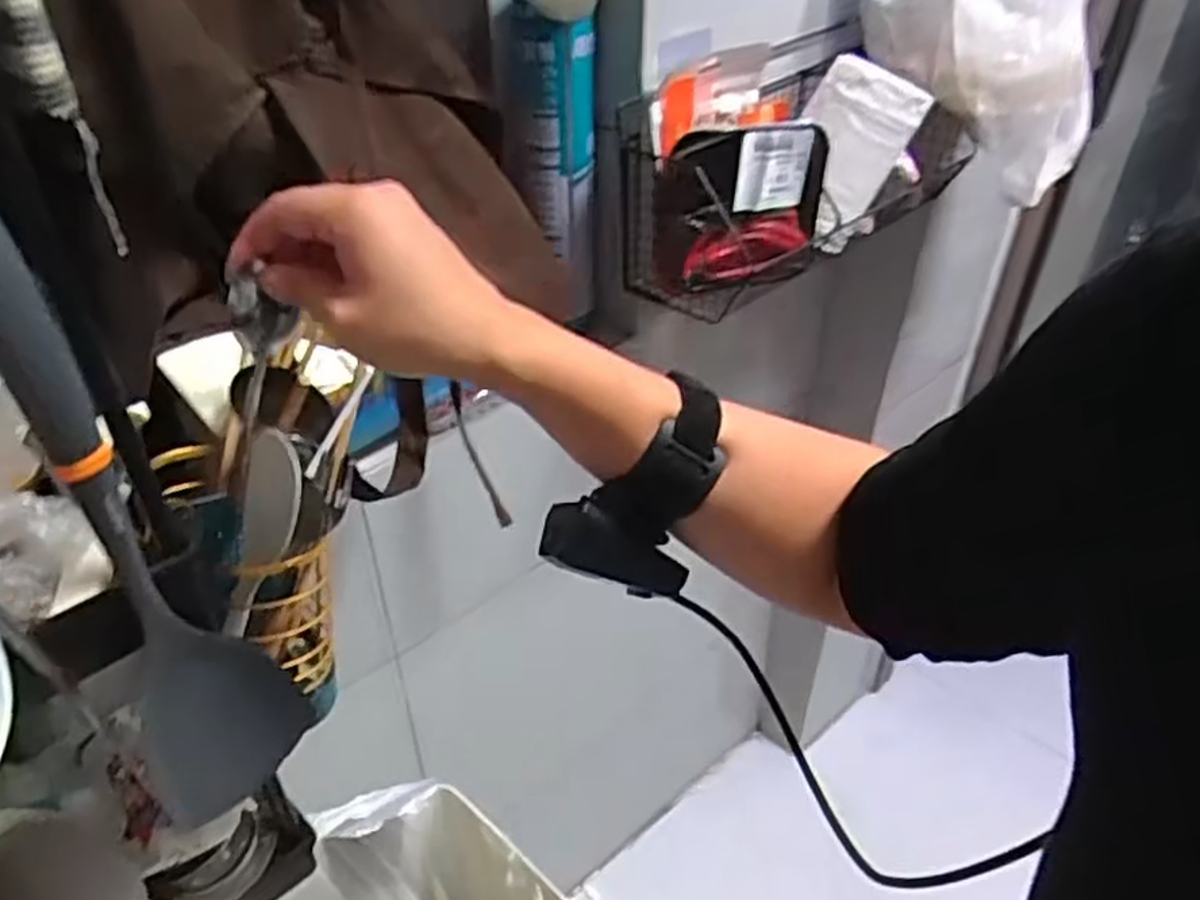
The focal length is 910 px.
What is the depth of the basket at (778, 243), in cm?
80.7
